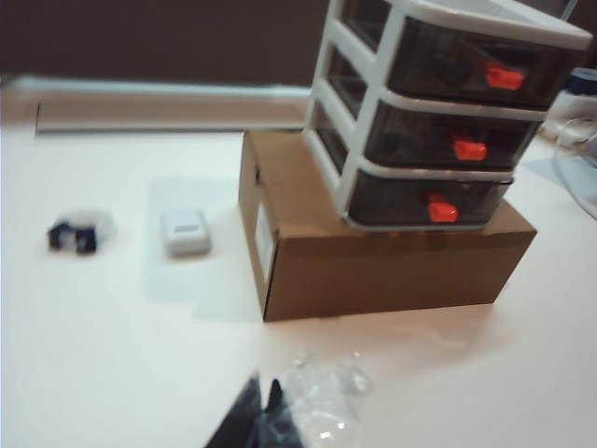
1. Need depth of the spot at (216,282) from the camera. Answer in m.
0.382 m
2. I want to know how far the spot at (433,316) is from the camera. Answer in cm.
39.2 cm
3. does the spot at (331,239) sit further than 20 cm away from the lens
yes
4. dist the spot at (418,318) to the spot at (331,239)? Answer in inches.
5.1 in
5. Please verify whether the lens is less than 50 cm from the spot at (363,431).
yes
